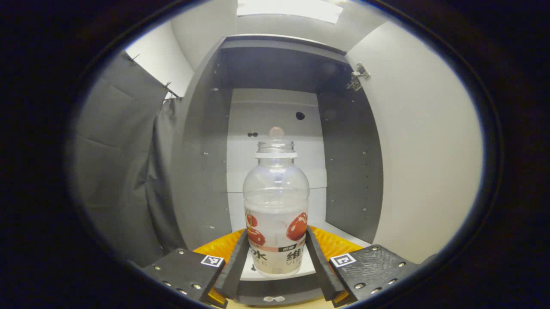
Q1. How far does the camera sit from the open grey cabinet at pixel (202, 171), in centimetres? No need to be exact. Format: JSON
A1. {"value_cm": 26}

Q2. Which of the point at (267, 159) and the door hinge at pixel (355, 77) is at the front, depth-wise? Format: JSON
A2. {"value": "point at (267, 159)"}

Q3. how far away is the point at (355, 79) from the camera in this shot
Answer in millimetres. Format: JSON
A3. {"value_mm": 303}

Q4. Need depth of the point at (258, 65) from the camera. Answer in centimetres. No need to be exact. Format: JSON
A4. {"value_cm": 39}

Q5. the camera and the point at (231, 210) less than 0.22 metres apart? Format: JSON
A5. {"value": false}

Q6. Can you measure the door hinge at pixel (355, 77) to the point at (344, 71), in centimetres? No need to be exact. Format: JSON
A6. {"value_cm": 7}

